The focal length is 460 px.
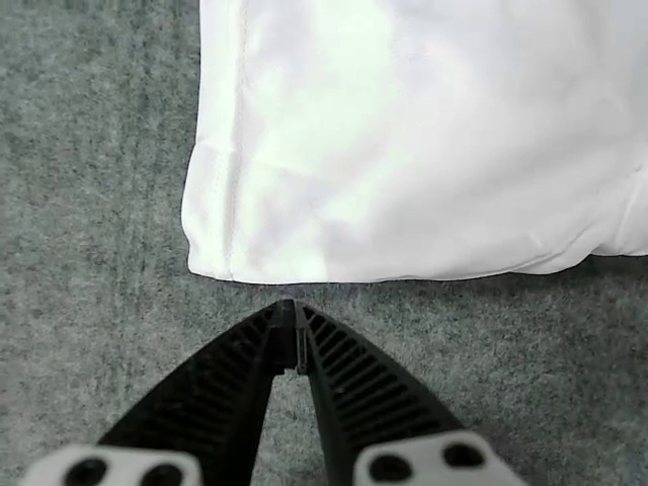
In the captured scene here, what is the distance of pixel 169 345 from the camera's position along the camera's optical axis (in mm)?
202

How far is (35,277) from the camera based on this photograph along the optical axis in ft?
0.654

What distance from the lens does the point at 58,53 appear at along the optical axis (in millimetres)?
190

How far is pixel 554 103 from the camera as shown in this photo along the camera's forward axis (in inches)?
7.18

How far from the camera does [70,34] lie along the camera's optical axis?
0.189m

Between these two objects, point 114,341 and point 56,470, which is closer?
point 56,470

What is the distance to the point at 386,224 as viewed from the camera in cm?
19.0

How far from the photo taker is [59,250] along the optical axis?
198 mm

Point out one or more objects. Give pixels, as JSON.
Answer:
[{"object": "white shirt", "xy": [405, 133]}]

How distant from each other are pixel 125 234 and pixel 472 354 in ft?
0.524

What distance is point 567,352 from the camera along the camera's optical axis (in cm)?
20.3

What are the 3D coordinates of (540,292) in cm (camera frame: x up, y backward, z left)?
(-2.3, -20.1, -9.8)

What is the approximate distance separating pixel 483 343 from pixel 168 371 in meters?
0.139

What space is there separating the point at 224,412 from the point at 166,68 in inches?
5.98

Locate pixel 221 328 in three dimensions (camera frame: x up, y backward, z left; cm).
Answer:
(-3.9, -20.1, 4.0)

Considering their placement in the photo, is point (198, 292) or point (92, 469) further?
point (198, 292)

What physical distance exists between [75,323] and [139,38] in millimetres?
124
